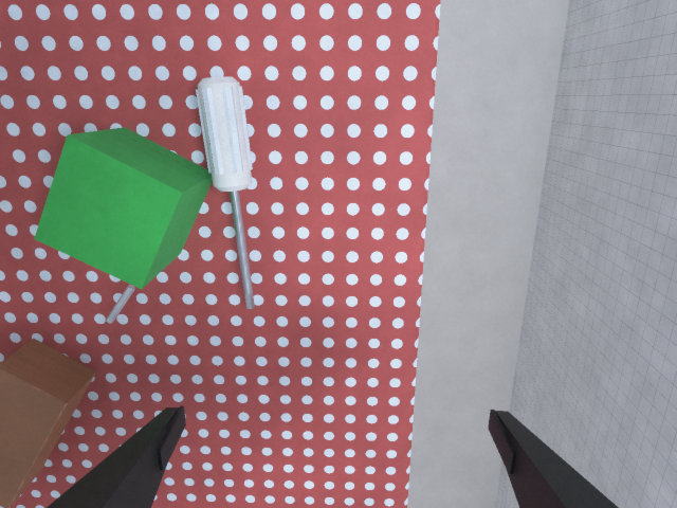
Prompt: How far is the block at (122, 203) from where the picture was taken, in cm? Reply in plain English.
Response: The depth of the block at (122, 203) is 21.6 cm.

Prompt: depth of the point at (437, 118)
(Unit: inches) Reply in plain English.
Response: Seen from the camera, the point at (437, 118) lies at a depth of 35.6 in.

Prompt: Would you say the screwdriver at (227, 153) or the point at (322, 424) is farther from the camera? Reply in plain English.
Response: In terms of distance to the camera, between the screwdriver at (227, 153) and the point at (322, 424) the larger belongs to the point at (322, 424).

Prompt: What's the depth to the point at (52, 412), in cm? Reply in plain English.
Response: The distance between the lens and the point at (52, 412) is 28.0 cm.

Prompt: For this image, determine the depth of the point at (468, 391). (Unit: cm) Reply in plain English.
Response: Seen from the camera, the point at (468, 391) lies at a depth of 110.6 cm.

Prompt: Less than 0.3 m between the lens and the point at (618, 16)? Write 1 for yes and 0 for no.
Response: 0

